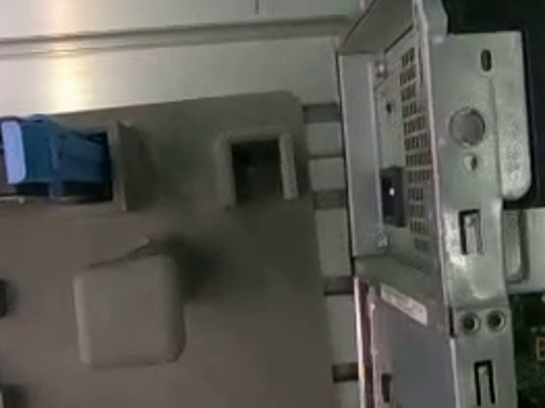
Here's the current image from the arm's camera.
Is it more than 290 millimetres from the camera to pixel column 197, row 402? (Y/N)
Y.
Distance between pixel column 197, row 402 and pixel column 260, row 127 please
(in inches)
5 inches.
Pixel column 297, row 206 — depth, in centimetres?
37 centimetres.
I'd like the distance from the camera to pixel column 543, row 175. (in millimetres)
212 millimetres.
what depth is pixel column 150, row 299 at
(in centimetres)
23 centimetres.
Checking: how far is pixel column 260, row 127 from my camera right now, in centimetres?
37 centimetres.
